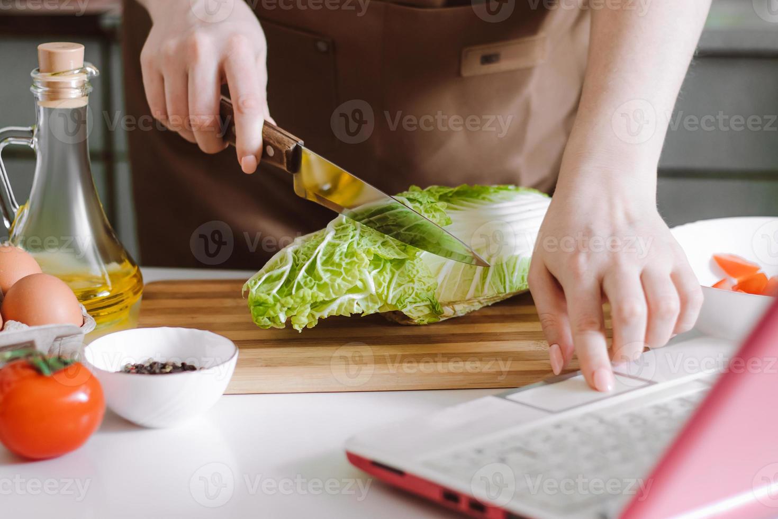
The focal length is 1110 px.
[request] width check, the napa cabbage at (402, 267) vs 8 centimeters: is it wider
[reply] yes
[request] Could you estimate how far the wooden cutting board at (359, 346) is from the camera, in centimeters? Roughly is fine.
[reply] 97 centimeters or so.
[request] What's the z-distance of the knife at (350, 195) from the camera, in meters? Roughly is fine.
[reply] 0.96 meters, roughly.
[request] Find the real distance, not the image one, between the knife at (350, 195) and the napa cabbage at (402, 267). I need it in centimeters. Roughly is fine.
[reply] Straight line: 8 centimeters.
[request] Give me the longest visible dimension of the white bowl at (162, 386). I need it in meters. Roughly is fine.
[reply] Maybe 0.10 meters.
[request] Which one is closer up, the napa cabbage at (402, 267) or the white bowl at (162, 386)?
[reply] The white bowl.
